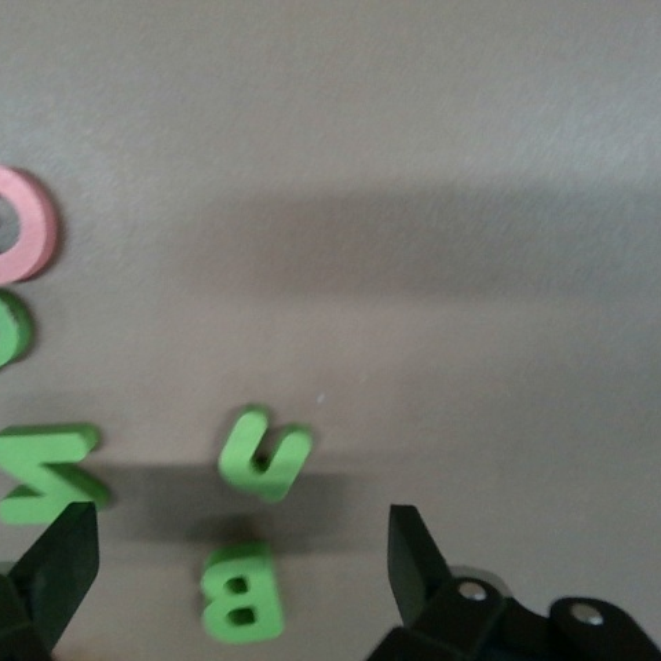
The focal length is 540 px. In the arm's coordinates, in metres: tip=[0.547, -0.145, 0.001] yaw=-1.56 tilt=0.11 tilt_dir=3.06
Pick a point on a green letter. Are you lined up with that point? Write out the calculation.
Green letter: at (238, 585)
Where the gripper would land: (244, 520)
Error right in the picture ~ -0.002 m
Error up in the picture ~ -0.021 m
Picture right, in the arm's axes = (cos(yaw), sin(yaw)) = (cos(-1.56), sin(-1.56)) = (0.011, -1.000)
Picture up, in the arm's axes = (-sin(yaw), cos(yaw)) = (1.000, 0.011)
Move = error right * picture right + error up * picture up = -0.002 * (0.011, -1.000) + (-0.021) * (1.000, 0.011) = (-0.021, 0.002) m
Goal = tip + move = (0.547, -0.145) + (-0.021, 0.002) = (0.526, -0.143) m
Distance to move = sqrt((-0.021)**2 + 0.002**2) = 0.021 m
Lined up (within 0.02 m)? 0.021 >= 0.02, so no
